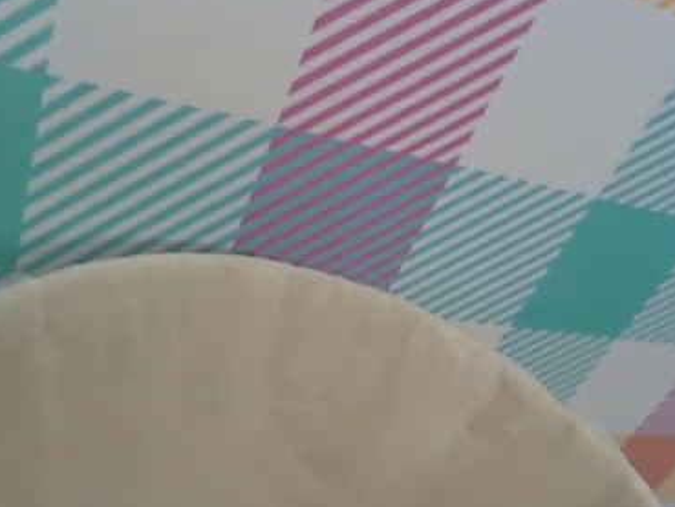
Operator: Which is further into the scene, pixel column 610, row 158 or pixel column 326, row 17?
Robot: Pixel column 610, row 158.
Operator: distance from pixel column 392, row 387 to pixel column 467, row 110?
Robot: 12.1 cm.
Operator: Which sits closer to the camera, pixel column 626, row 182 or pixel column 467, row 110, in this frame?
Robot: Pixel column 467, row 110.
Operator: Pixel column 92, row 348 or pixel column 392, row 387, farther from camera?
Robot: Pixel column 392, row 387.
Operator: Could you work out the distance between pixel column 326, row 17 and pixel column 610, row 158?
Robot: 16.4 cm.
